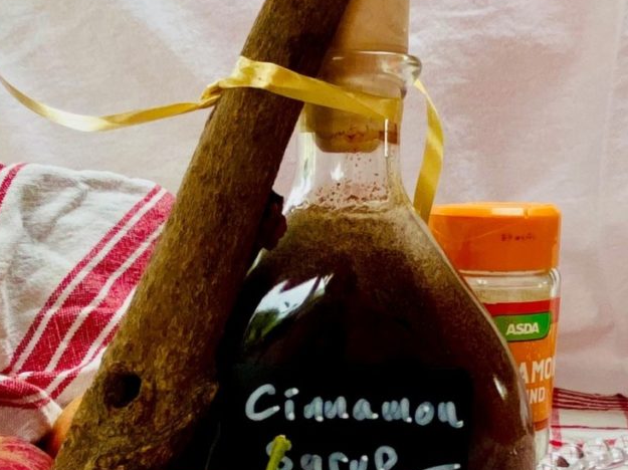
Along its longest axis, the orange jar lid located at <498, 235> measures 0.040 m.
In camera coordinates, the gold ribbon located at <214, 91> has a depth of 0.401 m.
Of the spice jar located at <512, 294> and the piece of wood bark located at <208, 239>, the camera is farther from the spice jar.
